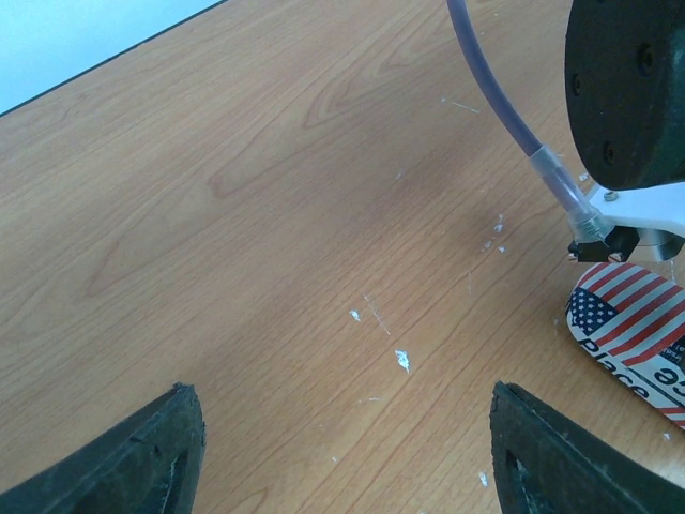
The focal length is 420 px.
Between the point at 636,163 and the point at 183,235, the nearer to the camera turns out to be the point at 636,163.
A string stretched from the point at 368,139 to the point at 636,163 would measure 10 in.
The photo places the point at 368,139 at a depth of 13 in.
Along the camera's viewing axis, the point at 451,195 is 12 in out.
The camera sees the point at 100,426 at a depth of 9 in.
